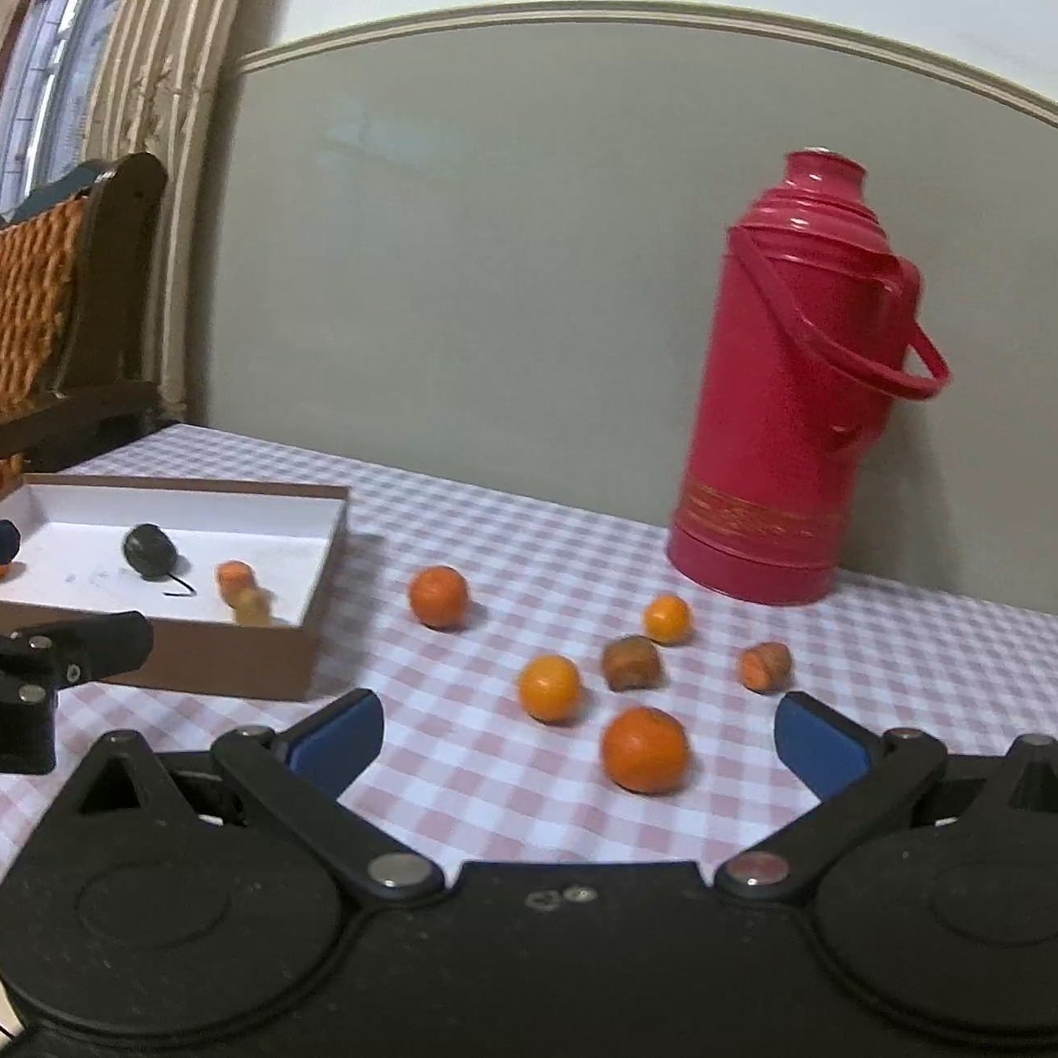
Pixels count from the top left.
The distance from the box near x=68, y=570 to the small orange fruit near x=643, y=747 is 42.4 centimeters.
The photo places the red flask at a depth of 38.0 centimeters.
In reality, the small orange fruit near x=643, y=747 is 4.2 centimeters wide.
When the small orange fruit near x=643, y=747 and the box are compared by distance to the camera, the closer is the small orange fruit.
